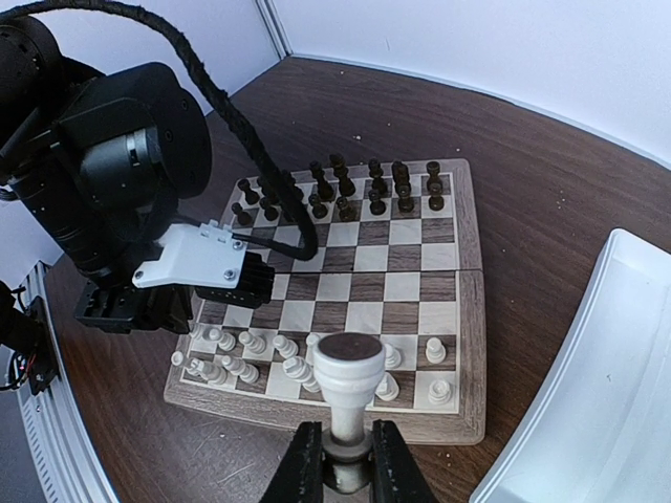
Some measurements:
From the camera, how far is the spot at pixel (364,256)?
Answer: Along the camera's viewing axis, the spot at pixel (364,256) is 32.9cm out.
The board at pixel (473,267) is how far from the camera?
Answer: Measured from the camera, the board at pixel (473,267) is 29.3cm away.
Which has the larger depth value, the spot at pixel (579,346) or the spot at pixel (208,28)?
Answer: From the camera's viewpoint, the farther of the spot at pixel (579,346) and the spot at pixel (208,28) is the spot at pixel (208,28).
